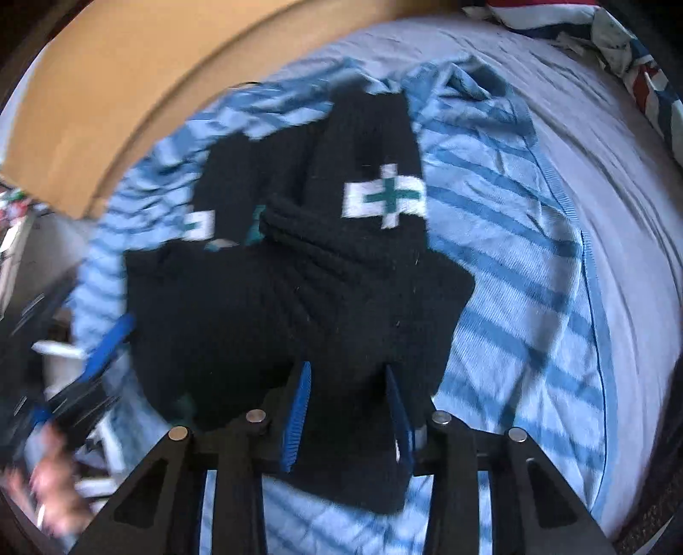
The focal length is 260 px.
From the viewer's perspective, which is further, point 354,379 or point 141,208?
point 141,208

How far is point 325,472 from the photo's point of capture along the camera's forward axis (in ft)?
0.403

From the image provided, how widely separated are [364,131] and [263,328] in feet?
0.542

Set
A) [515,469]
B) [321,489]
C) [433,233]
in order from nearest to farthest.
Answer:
[515,469] → [321,489] → [433,233]

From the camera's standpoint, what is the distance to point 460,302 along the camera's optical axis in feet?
0.453

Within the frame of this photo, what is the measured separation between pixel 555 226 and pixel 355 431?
0.619ft

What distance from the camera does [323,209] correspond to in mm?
171

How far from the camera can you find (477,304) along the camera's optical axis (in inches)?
5.94

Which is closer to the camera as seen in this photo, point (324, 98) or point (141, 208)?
point (324, 98)

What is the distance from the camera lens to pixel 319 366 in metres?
0.129

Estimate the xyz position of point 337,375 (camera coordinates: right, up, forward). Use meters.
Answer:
(-0.003, -0.042, 0.126)

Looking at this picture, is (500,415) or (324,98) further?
(324,98)

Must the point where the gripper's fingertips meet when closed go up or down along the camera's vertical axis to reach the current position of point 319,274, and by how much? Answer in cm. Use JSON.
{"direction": "up", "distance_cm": 4.5}

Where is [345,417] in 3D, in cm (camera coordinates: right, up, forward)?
(0.1, -6.5, 12.4)

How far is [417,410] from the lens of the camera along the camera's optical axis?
0.082 meters

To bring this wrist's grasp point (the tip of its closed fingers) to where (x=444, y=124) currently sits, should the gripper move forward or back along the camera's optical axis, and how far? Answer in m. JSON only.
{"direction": "forward", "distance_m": 0.062}

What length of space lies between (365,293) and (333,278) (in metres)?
0.018

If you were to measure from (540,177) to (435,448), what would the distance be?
0.674 feet

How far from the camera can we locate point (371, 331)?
0.420 feet

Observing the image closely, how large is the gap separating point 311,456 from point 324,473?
0.013 meters

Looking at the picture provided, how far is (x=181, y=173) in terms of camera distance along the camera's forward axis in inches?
12.56

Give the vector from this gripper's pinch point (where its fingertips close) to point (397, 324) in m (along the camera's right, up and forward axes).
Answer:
(0.026, 0.020, 0.001)

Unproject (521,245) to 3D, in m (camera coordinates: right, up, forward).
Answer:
(0.121, 0.031, 0.147)

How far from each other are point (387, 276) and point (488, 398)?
100 millimetres

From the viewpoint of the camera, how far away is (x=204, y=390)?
0.147 meters

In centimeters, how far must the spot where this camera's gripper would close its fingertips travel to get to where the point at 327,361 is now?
0.9

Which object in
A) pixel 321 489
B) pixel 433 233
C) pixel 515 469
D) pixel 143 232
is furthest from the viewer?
pixel 143 232
